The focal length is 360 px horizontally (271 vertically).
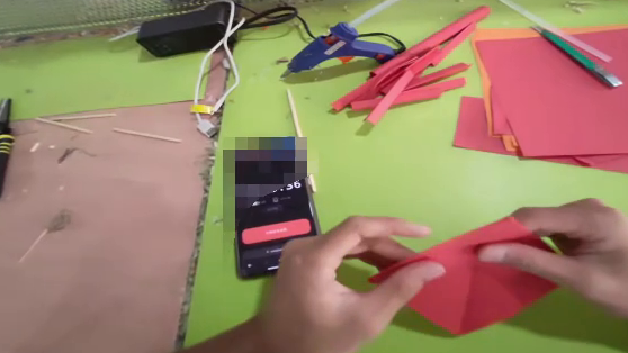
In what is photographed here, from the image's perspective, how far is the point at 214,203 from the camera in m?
0.399

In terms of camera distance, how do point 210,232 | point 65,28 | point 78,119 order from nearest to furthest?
point 210,232, point 78,119, point 65,28

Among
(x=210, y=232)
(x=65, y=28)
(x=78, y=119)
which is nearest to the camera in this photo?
(x=210, y=232)

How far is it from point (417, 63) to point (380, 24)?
12.2 centimetres

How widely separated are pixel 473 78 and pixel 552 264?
27.6cm

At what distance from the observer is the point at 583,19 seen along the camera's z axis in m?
0.399

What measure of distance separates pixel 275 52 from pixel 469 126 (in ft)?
0.932

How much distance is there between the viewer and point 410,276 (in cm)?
24.4

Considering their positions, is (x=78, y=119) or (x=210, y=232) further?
(x=78, y=119)

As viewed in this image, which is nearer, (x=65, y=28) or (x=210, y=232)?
(x=210, y=232)

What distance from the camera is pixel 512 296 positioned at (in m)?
0.285

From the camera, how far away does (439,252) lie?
250mm

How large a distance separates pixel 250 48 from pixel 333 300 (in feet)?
1.365

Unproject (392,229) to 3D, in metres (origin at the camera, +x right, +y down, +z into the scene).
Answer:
(0.048, 0.039, 0.233)

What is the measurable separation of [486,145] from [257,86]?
11.26 inches

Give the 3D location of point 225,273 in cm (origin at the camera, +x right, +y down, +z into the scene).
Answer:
(-7.9, 11.0, 36.6)

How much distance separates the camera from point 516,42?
0.402m

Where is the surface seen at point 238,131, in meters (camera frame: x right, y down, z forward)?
(-0.089, -0.071, 0.417)

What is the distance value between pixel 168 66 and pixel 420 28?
37.4 centimetres

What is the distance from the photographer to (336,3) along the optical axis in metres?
0.468

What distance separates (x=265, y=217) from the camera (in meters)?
0.371

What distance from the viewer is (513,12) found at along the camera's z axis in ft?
1.381

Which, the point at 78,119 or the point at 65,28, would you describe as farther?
the point at 65,28
